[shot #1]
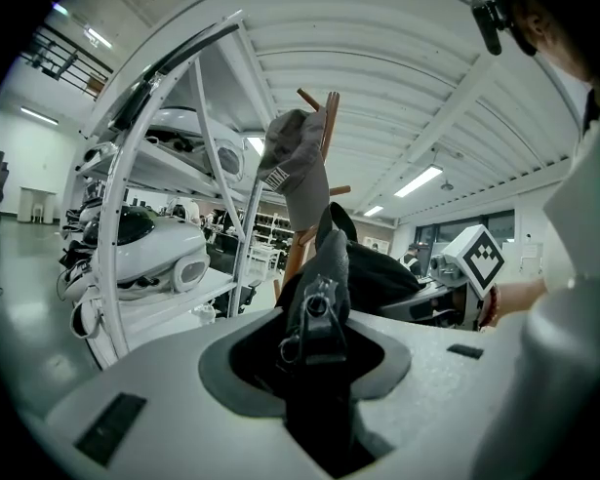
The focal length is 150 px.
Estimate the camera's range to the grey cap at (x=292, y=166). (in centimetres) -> About 22.6 centimeters
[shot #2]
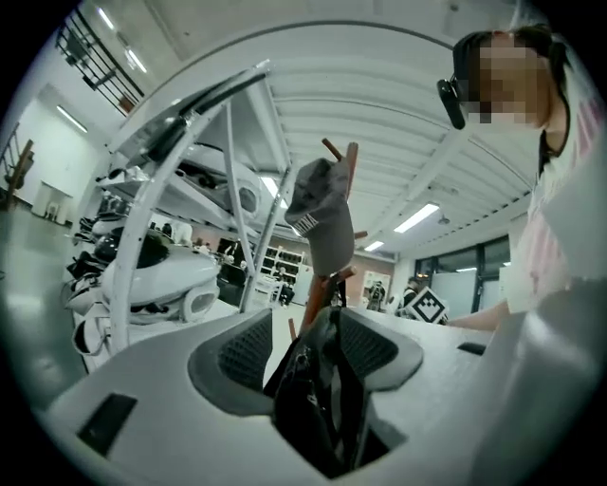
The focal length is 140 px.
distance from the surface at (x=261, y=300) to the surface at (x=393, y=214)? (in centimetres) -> About 366.6 centimeters
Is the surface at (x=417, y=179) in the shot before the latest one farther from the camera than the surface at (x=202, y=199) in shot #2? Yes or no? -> Yes
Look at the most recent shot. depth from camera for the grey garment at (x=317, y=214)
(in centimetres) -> About 25.7 centimeters
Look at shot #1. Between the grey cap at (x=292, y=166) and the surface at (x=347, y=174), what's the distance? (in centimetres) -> About 319.4 centimeters
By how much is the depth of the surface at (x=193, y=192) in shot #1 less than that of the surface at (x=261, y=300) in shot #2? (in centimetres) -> 274.1 centimeters
